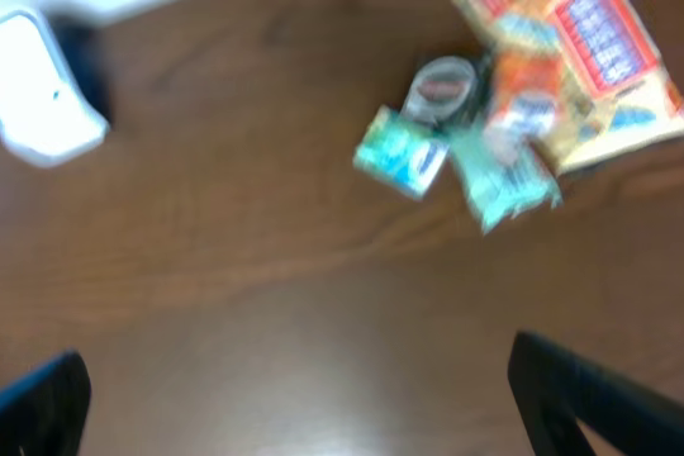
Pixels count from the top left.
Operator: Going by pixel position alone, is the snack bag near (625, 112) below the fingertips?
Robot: No.
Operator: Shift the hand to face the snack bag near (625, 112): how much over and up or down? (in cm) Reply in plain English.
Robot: 27.6 centimeters to the right and 1.8 centimeters up to line up with the snack bag near (625, 112).
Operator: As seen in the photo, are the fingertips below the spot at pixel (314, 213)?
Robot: Yes.
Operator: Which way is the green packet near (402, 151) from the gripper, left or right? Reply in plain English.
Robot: Right, I think.
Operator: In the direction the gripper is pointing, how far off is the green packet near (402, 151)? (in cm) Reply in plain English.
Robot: 30.7 centimeters forward.
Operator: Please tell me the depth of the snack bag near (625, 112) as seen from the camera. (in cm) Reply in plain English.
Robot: The depth is 33.5 centimeters.
